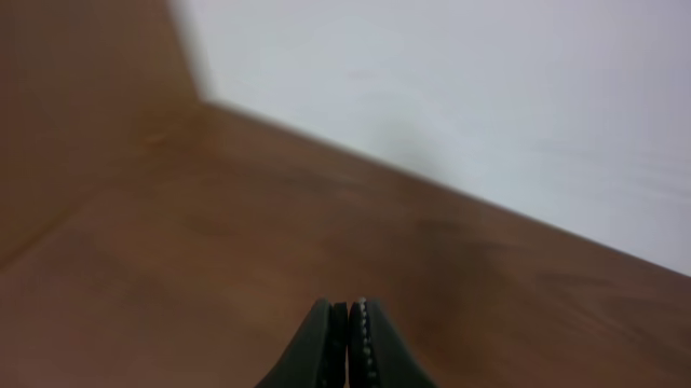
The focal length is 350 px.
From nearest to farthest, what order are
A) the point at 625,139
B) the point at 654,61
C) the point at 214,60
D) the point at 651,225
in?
the point at 654,61 → the point at 625,139 → the point at 651,225 → the point at 214,60

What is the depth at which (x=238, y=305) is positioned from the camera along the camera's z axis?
1.576ft

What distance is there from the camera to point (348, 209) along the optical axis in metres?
0.592

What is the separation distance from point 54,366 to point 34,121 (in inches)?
13.04

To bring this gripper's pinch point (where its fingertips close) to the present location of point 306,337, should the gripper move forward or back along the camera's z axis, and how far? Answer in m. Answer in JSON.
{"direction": "back", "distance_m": 0.024}

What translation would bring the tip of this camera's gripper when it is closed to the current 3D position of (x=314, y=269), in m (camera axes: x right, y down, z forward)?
(-0.049, 0.078, 0.424)

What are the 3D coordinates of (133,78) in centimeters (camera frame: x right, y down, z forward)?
(-36.8, -20.0, 59.5)

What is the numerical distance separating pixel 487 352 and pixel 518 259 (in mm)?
163

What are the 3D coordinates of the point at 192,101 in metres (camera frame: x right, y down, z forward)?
(-0.324, -0.193, 0.727)

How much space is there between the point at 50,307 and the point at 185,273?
173 mm

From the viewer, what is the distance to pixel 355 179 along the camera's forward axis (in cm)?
63.4

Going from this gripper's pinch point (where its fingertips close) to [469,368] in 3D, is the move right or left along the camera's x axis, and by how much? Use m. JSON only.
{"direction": "right", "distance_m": 0.155}

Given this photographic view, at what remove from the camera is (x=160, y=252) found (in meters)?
0.525

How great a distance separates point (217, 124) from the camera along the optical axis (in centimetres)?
71.0

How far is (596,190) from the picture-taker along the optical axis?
0.495 meters

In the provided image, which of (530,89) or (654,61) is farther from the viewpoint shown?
(530,89)

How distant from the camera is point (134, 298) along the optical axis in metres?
0.480

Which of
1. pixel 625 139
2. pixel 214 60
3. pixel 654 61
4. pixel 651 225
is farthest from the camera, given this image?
pixel 214 60

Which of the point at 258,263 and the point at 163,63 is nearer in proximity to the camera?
the point at 258,263

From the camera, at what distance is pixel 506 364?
449 mm

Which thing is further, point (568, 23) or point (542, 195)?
point (542, 195)

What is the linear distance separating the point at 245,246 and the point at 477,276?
35.5 cm

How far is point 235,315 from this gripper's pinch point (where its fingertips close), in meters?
0.427

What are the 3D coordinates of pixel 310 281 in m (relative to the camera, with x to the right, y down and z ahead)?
(-0.055, 0.127, 0.508)

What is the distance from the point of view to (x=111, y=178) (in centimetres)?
61.1

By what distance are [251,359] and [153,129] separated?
0.478 meters

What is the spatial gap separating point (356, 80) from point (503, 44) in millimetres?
209
